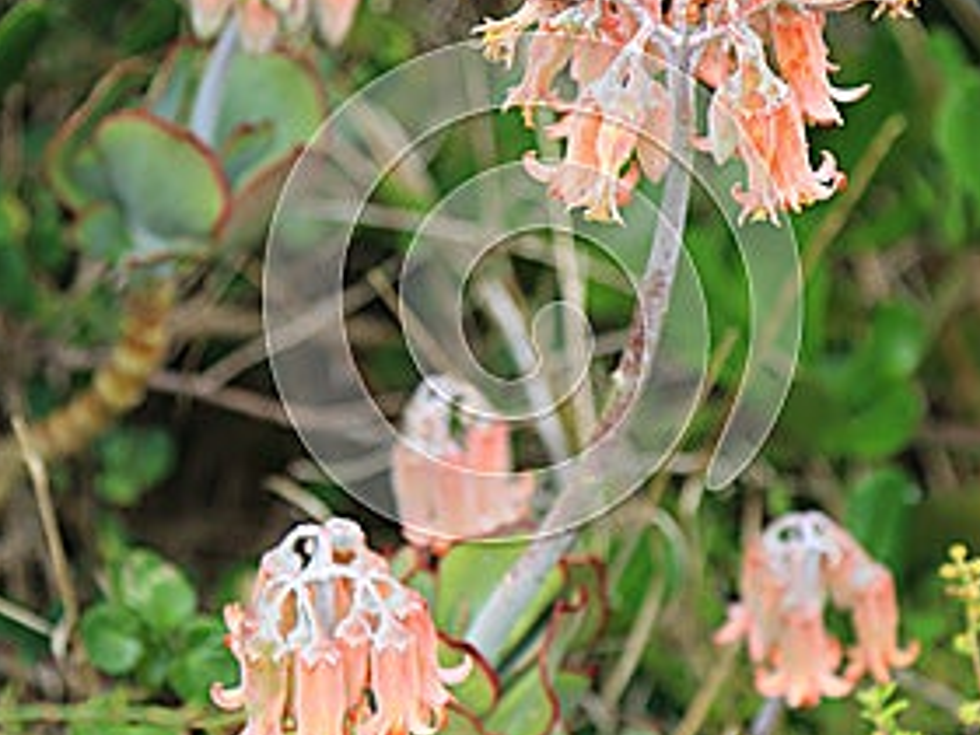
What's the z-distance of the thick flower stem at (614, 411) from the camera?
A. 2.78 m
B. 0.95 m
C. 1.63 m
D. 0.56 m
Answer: B
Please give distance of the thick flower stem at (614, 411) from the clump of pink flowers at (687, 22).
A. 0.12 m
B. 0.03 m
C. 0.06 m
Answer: A
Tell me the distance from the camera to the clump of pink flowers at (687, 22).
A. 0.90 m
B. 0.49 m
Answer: A
